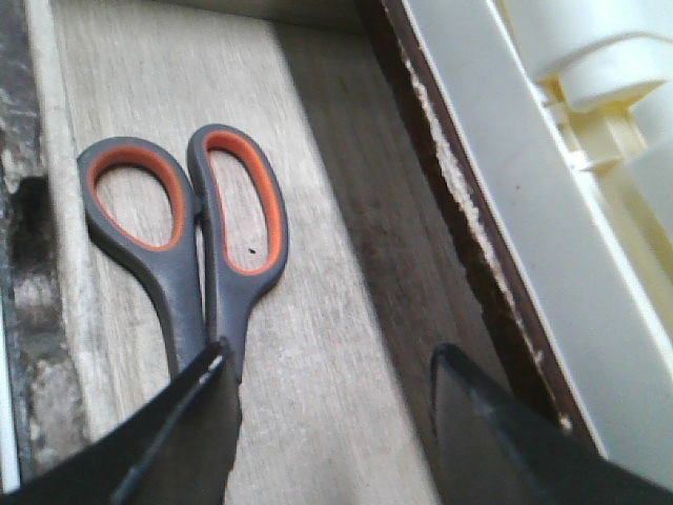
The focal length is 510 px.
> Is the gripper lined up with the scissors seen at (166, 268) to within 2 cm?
no
